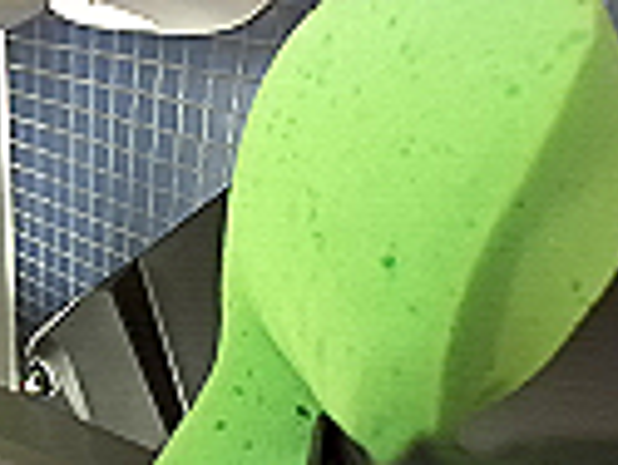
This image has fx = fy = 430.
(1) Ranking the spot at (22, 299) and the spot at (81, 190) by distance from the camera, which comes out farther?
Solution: the spot at (22, 299)
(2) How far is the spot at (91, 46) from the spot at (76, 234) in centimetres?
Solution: 37.5 centimetres
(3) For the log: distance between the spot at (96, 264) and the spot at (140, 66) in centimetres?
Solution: 41.4 centimetres
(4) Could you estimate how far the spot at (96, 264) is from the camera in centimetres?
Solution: 87.7 centimetres
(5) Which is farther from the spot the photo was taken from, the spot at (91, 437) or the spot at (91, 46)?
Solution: the spot at (91, 46)
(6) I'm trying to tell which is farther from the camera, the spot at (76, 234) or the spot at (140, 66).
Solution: the spot at (76, 234)
